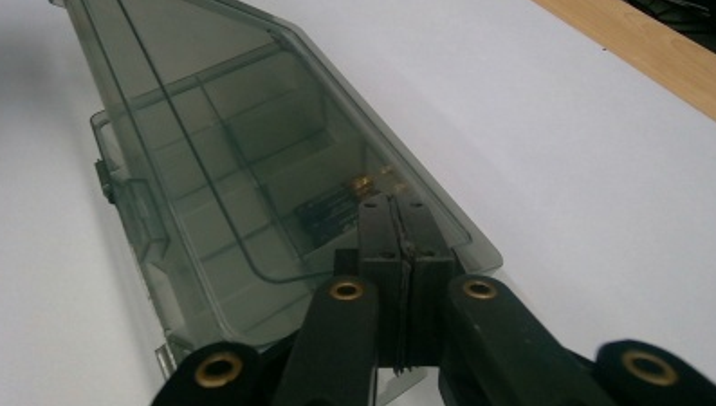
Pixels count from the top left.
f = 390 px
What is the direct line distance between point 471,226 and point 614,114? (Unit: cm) That's roughly 14.4 cm.
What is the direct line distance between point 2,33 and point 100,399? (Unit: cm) That's roughly 33.2 cm.
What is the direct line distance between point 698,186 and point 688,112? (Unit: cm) That's roughly 6.4 cm.
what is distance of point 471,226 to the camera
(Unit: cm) I'd estimate 22.7 cm.
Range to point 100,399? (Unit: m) The camera is 0.185 m from point 100,399.
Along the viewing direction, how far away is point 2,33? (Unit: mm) About 331 mm.
